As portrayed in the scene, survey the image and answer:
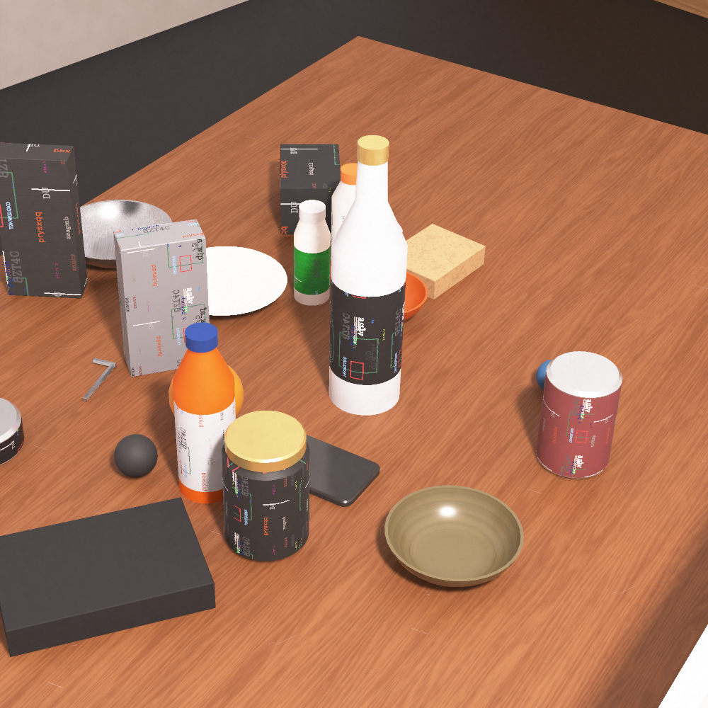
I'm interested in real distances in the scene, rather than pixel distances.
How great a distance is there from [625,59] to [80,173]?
1777mm

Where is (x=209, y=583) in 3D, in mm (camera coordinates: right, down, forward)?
(-127, 201, 1246)

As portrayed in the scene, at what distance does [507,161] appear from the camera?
6.426 feet

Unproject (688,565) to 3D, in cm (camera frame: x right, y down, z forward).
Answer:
(31.2, 19.7, 132.5)

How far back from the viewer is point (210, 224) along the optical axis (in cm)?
180.2

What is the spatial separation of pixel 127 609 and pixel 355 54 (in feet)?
4.05

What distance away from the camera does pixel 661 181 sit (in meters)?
1.92

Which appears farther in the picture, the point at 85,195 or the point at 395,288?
the point at 85,195

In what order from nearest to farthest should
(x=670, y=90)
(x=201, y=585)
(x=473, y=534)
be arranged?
(x=201, y=585) → (x=473, y=534) → (x=670, y=90)

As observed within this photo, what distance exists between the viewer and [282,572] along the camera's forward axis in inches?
51.36

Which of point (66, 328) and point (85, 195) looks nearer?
point (66, 328)

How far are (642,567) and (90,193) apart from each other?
263.6 cm

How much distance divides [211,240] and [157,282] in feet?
0.99

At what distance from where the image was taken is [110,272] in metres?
1.71

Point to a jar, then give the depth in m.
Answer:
(265,486), 1.254 m

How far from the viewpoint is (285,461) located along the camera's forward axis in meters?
1.25

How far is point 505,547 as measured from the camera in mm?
1319

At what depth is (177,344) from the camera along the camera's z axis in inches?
60.34
